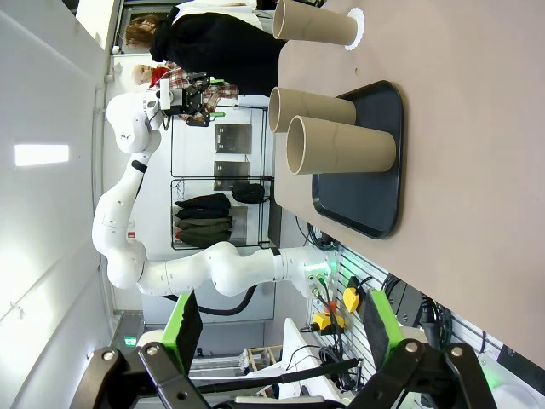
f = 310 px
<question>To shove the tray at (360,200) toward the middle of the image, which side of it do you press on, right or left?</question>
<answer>Right</answer>
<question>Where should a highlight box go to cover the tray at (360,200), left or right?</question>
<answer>Right</answer>
